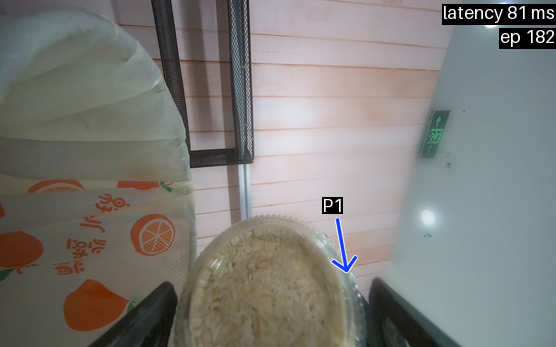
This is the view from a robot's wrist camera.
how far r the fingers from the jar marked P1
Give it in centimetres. About 3.7 centimetres
